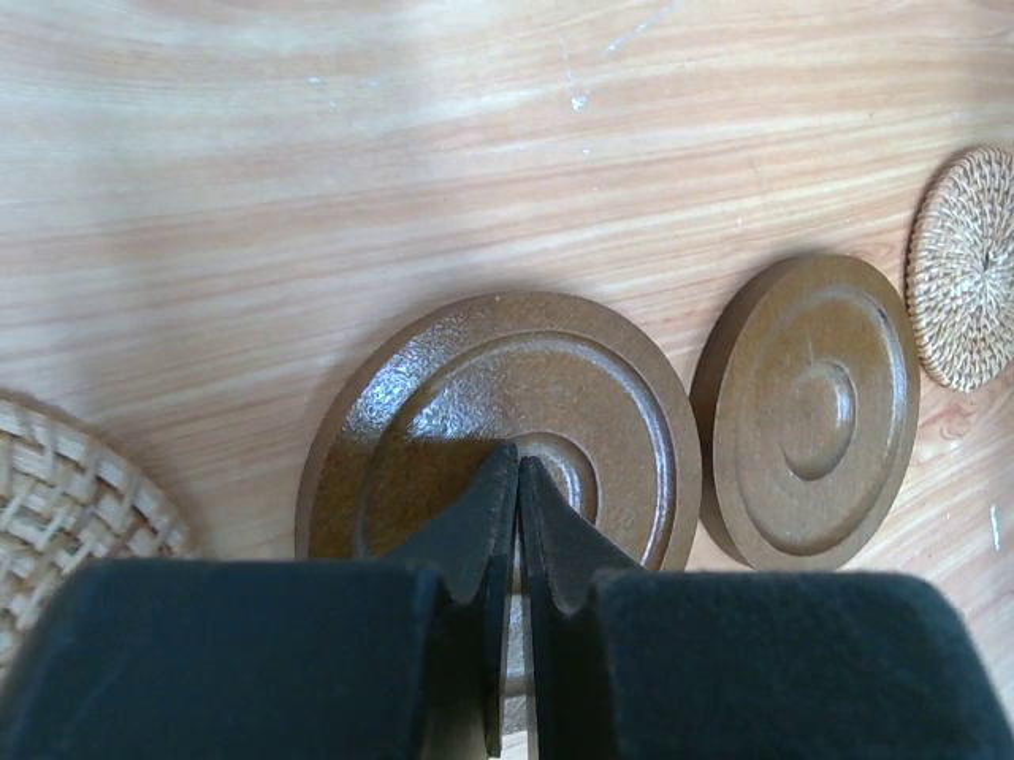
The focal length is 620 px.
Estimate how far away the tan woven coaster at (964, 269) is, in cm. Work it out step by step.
Physical span ~ 9.7 cm
Opposite edges: (959, 152), (959, 391)
Apparent span = 391 - 152 = 239 px
Depth = focal length * physical span / apparent span = 620 * 9.7 / 239 = 25.2 cm
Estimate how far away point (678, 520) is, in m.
0.173
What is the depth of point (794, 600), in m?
0.033
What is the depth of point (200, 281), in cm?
11.8
